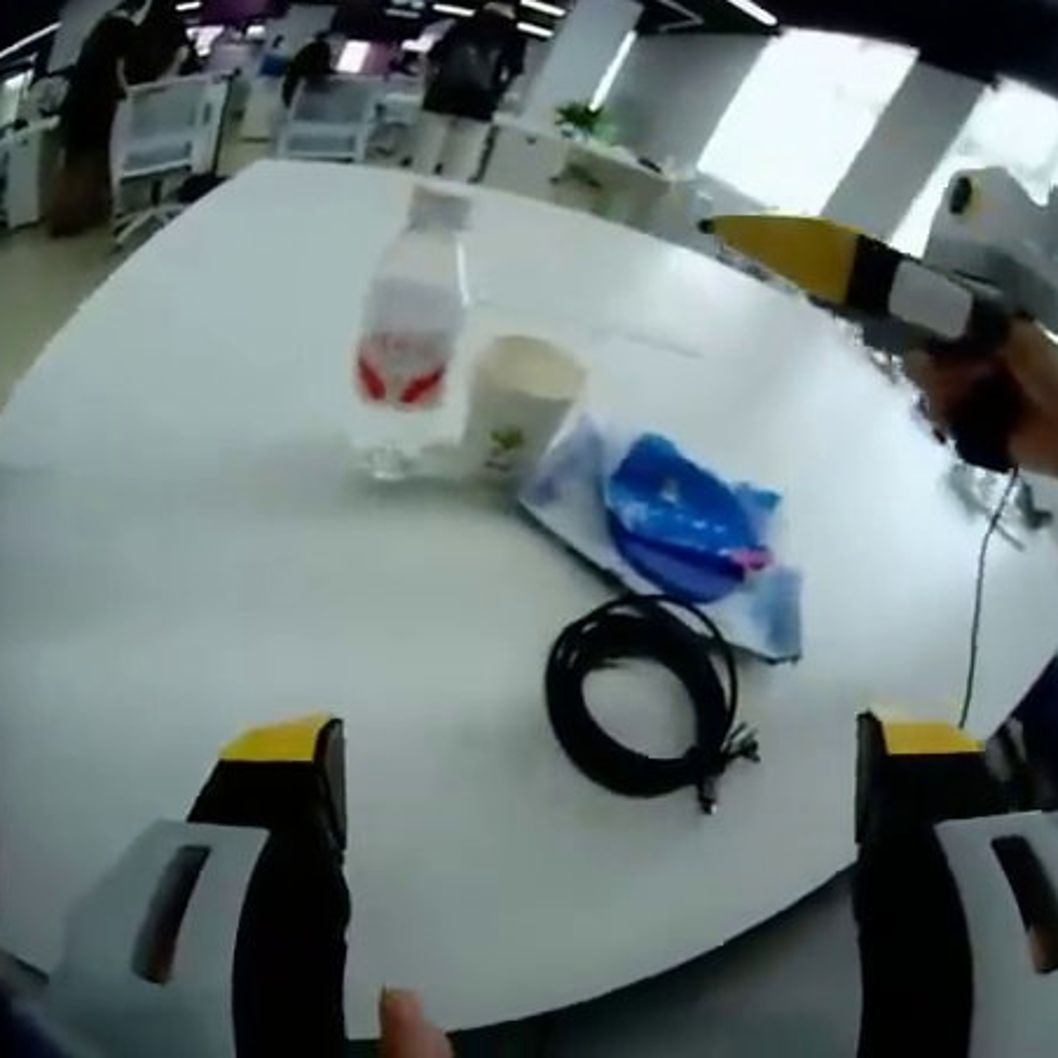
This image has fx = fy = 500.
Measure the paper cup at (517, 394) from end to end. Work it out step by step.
Actual size ≈ 9.7 cm
Opposite edges: (472, 472), (548, 343)
Size in the image = sqrt((548 - 472)^2 + (472 - 343)^2) = 150 px
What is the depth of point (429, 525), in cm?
28.5
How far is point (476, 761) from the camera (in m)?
0.21
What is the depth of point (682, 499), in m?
0.36
